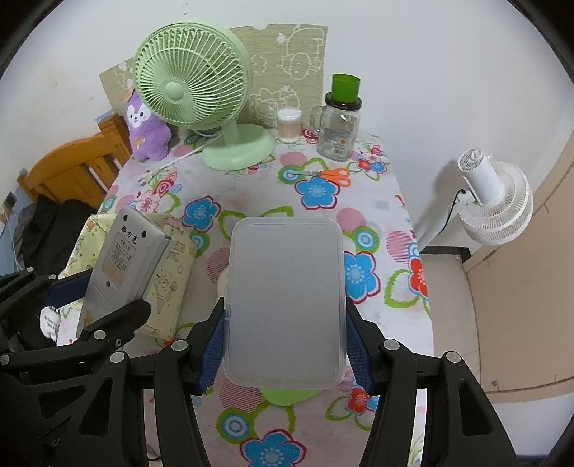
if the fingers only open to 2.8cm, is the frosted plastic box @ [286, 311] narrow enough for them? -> No
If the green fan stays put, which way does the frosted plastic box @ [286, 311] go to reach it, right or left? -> left
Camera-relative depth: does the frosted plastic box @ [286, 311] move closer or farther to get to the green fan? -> farther
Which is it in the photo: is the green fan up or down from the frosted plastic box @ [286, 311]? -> up
